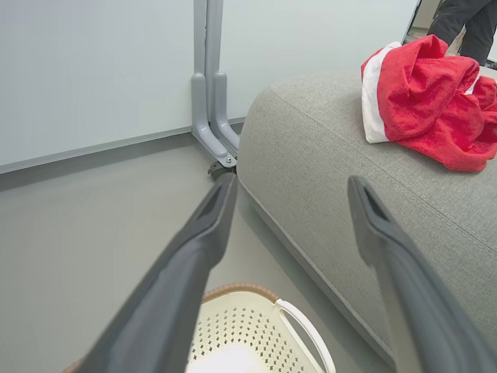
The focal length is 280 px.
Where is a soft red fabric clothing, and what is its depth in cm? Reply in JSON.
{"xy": [445, 123], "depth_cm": 35.0}
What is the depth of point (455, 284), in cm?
30.1
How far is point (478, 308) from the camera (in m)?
0.290
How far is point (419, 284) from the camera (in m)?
0.066
